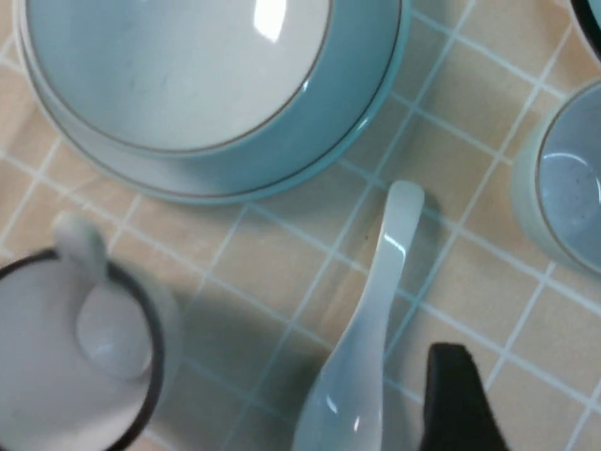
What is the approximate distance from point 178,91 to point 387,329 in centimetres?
15.1

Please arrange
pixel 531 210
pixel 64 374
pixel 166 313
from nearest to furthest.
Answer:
pixel 531 210, pixel 166 313, pixel 64 374

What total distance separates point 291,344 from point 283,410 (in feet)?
0.11

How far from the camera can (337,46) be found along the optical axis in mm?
269

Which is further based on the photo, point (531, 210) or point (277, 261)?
point (277, 261)

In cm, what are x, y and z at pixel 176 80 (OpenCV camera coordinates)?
(-5.8, -6.8, 27.6)

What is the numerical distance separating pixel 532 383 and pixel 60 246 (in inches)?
8.48

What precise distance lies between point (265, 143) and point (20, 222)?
0.423ft

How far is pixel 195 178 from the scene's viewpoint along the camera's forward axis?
10.48 inches

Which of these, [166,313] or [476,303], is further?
[476,303]

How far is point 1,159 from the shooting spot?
29.4 cm

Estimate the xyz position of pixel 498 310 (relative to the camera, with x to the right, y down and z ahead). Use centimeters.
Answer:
(9.6, 4.1, 26.8)

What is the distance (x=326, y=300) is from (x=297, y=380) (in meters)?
0.04

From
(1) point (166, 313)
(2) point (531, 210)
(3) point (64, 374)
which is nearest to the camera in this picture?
(2) point (531, 210)

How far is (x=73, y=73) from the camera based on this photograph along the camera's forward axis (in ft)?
0.82

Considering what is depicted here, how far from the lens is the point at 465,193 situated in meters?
0.27

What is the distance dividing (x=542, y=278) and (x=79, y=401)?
216mm

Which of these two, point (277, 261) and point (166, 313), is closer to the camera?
point (166, 313)

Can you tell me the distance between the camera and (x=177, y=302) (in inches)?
11.12

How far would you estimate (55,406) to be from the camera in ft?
0.78

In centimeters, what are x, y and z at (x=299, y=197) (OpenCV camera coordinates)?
(0.0, -1.4, 27.9)

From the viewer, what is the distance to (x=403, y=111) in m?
0.28

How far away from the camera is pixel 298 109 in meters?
0.27
